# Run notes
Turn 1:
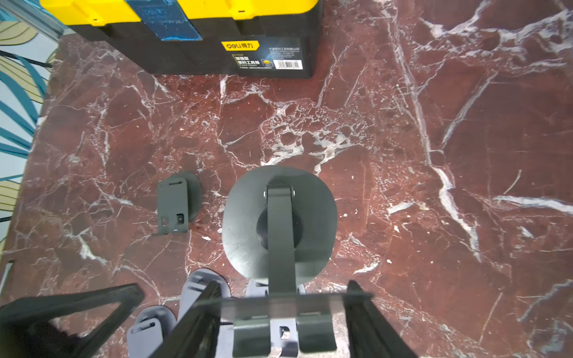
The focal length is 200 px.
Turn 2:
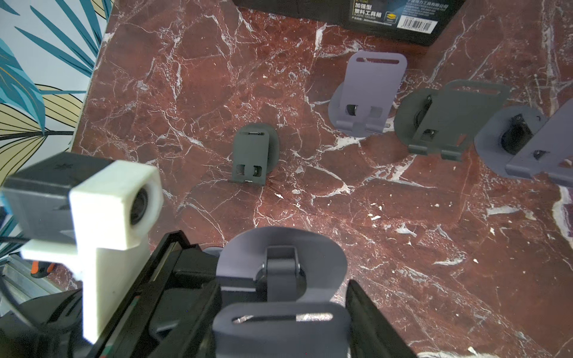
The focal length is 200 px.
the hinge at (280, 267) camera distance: 10.9 centimeters
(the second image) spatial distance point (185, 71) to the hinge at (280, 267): 39.9 centimeters
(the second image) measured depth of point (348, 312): 8.1 centimeters
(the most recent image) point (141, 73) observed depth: 40.5 centimeters
